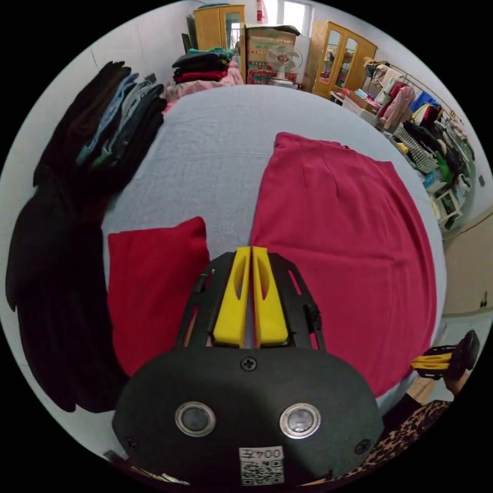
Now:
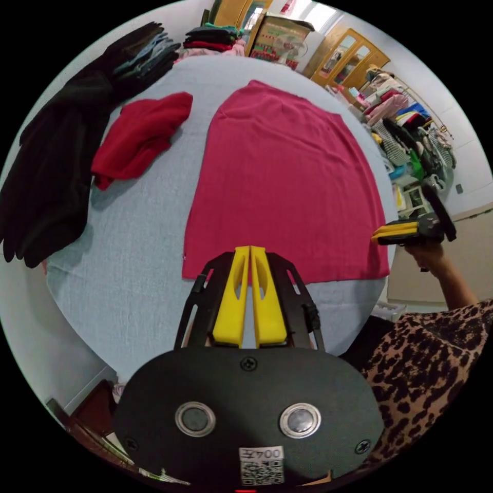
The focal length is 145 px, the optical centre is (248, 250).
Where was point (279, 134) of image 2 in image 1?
[347, 261]
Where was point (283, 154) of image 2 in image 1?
[353, 298]
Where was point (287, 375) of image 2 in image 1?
on the gripper
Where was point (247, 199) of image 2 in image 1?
hidden
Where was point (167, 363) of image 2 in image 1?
on the gripper
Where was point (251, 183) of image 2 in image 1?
hidden
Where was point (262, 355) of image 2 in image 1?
on the gripper
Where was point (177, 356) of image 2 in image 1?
on the gripper
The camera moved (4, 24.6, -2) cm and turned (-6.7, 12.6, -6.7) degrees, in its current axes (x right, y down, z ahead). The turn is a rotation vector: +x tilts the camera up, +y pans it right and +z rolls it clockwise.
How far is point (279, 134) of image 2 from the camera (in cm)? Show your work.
Match in image 1: (347, 261)
Lens distortion: too large to triangulate
Estimated depth ~ 23.9 cm
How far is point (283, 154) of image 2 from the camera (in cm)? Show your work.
Match in image 1: (353, 298)
Lens distortion: too large to triangulate
Estimated depth ~ 23.5 cm
